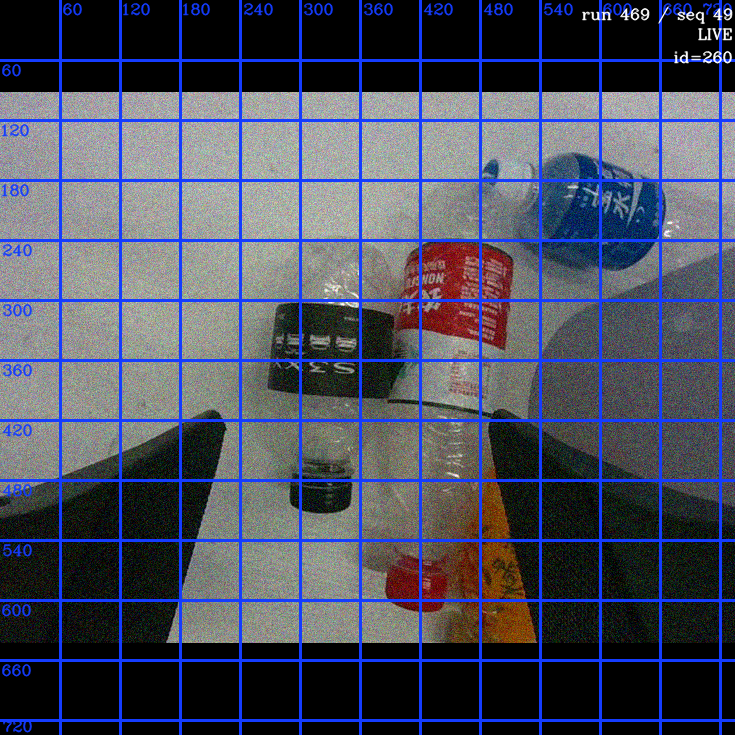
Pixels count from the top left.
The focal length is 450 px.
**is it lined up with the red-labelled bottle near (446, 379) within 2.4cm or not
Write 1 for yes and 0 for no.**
0

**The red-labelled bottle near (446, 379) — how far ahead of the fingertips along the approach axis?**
approximately 6.2cm

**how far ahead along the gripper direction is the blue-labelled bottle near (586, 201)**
approximately 16.9cm

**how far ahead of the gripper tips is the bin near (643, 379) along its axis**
approximately 6.8cm

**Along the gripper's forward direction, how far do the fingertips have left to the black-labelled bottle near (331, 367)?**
approximately 5.6cm

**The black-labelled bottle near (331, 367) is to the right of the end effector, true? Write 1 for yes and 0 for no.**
0

